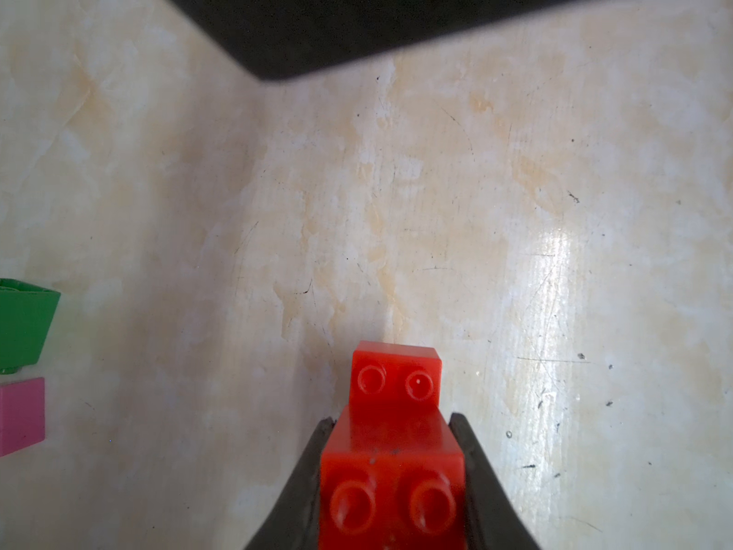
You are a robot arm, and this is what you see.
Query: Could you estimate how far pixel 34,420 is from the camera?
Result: 7.1 inches
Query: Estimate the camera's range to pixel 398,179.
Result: 6.9 inches
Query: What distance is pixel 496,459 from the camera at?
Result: 6.3 inches
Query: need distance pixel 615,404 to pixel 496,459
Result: 2.7 inches
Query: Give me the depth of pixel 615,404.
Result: 6.1 inches
